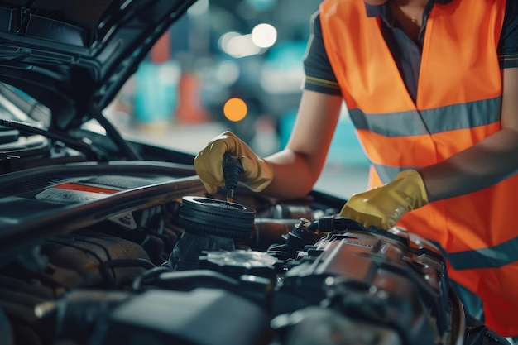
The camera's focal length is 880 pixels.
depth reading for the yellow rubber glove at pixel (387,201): 1.73 meters
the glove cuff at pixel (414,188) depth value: 1.74 meters
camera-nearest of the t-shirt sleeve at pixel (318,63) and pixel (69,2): Pixel (69,2)
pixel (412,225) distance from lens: 1.92 meters
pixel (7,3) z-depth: 1.58 meters
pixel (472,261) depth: 1.85 meters
